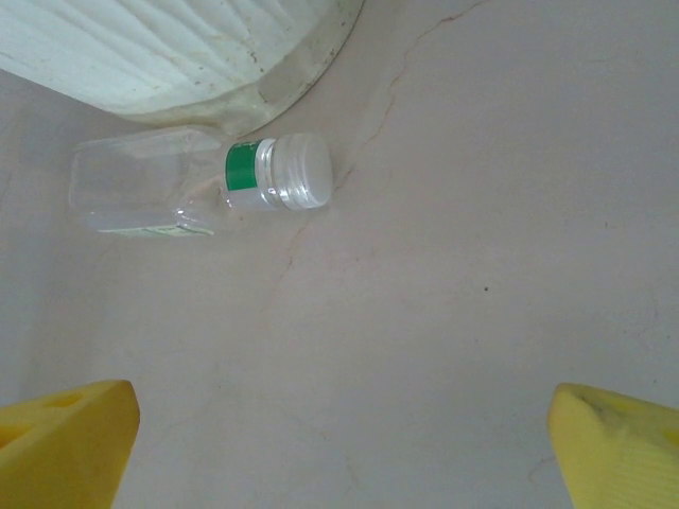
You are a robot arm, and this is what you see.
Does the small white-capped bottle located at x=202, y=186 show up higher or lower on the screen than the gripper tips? higher
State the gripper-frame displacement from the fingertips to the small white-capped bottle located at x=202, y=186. left by 7.7 cm, up by 0.4 cm, forward by 15.0 cm
